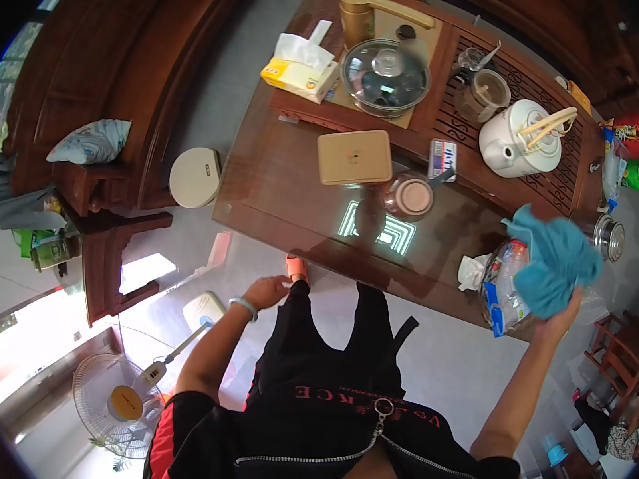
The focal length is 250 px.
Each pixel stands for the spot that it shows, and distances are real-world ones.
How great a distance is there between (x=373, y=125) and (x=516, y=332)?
0.680 m

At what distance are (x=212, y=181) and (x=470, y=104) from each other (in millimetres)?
843

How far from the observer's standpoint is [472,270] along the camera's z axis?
56.9 cm

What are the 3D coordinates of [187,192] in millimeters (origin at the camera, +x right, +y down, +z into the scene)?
(-514, -184, 841)

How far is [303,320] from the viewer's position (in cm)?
75.0

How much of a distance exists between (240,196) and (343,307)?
0.755 meters

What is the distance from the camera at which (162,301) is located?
152.2 cm

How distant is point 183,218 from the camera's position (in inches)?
49.56

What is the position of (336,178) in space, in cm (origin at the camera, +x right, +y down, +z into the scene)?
(3.0, -10.9, 42.5)

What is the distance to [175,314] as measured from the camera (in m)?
1.428

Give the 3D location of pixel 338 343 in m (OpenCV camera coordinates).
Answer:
(0.089, 0.498, 1.099)

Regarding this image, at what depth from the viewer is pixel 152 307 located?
156.1cm

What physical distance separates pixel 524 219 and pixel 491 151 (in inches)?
6.09

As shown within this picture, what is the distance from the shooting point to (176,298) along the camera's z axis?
1429 millimetres

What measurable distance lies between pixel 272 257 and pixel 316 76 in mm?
1005

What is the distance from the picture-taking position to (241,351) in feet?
4.401

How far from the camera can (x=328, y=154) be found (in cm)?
41.6

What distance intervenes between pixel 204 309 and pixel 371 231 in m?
1.056
